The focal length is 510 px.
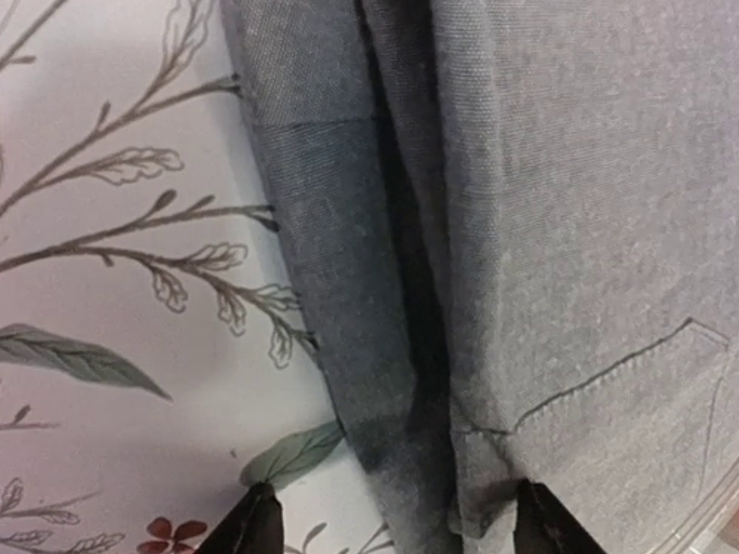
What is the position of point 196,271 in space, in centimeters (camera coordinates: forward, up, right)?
(7.8, 0.1, -2.8)

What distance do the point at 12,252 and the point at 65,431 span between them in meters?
0.033

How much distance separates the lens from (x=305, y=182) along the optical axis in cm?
7.9

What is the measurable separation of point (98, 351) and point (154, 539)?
0.045 metres

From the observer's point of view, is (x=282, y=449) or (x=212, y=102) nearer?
(x=212, y=102)

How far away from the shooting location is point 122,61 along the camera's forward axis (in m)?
0.063

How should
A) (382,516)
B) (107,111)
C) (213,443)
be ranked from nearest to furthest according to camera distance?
1. (107,111)
2. (213,443)
3. (382,516)

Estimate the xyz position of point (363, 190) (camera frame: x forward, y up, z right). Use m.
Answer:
(0.084, 0.015, -0.001)

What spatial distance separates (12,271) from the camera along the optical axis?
6.4 cm

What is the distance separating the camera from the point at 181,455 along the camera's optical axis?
0.087 metres

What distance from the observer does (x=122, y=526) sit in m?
0.085

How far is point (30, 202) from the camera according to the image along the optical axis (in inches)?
2.48

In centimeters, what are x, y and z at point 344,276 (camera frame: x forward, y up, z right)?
(8.8, 0.0, -0.4)

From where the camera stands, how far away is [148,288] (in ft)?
0.248

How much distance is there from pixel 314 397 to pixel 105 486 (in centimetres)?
4.5

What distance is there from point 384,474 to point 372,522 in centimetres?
1.8

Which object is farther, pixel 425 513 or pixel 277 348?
pixel 425 513

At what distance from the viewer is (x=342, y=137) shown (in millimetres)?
79

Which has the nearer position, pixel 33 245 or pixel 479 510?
pixel 33 245

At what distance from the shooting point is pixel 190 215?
7.5 cm

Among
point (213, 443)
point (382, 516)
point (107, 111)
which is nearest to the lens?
point (107, 111)

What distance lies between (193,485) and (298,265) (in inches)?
1.92

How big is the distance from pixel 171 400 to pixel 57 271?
30mm
